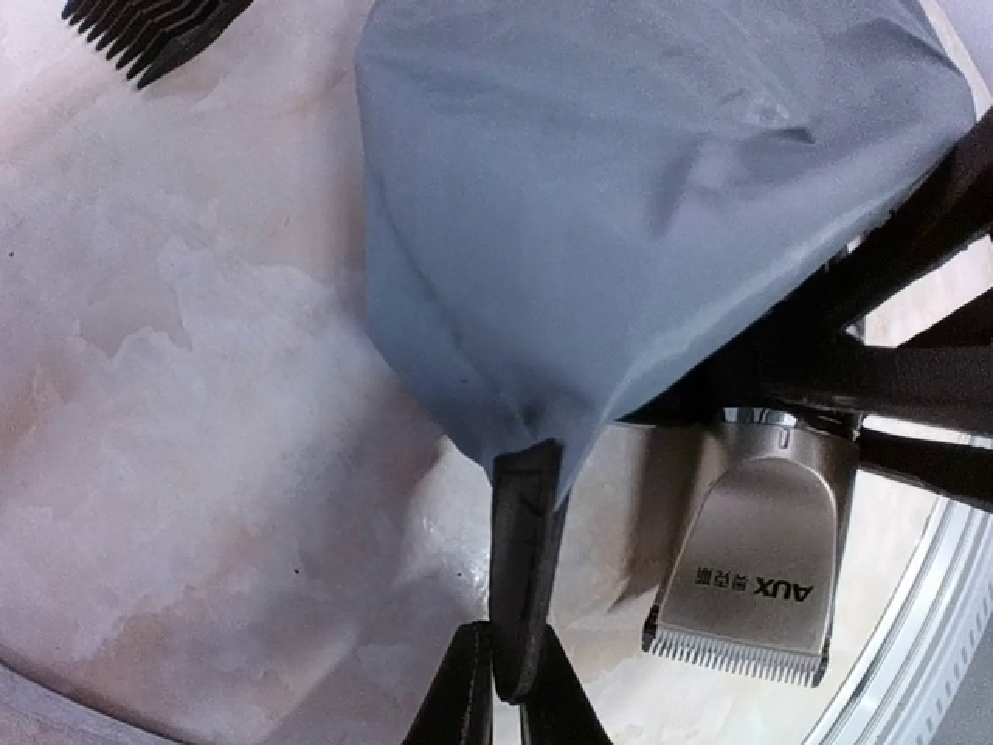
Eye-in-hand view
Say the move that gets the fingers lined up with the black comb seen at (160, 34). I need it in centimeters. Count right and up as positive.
-8, +12

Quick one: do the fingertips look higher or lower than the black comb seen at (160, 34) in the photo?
lower

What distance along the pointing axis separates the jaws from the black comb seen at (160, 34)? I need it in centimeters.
5

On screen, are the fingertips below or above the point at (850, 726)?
above

